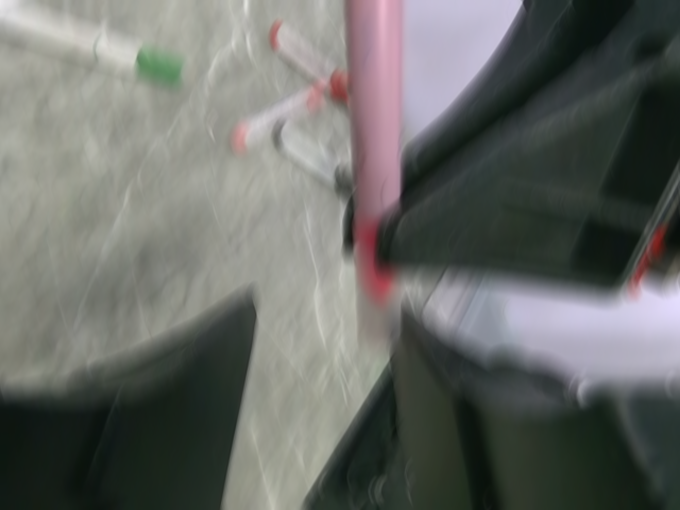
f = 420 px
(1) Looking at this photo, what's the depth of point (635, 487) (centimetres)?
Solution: 3.1
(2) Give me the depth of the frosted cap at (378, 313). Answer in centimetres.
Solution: 10.8
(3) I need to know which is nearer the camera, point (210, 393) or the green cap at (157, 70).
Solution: point (210, 393)
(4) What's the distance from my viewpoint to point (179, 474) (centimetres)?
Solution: 8.2
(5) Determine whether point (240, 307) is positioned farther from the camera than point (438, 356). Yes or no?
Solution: yes
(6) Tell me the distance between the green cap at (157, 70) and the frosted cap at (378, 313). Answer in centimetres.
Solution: 25.7
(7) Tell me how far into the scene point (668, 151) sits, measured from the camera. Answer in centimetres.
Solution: 10.9
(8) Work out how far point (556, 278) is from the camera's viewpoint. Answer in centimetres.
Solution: 11.8
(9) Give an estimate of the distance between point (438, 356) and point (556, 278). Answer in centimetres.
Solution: 5.1
